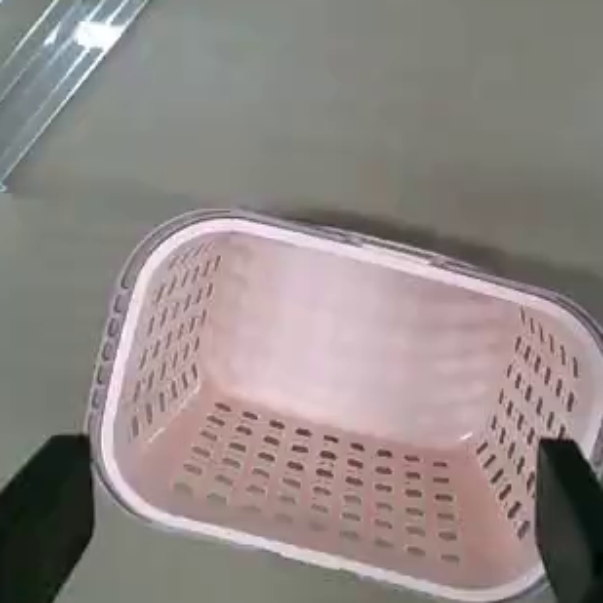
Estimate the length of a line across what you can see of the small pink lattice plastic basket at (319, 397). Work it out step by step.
True span ~ 19.2 cm
Edges: (312, 562), (394, 245)
Span in the image = sqrt((394 - 312)**2 + (562 - 245)**2) = 327 px
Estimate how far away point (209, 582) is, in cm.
63.8
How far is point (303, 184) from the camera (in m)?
0.603
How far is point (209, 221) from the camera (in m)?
0.430
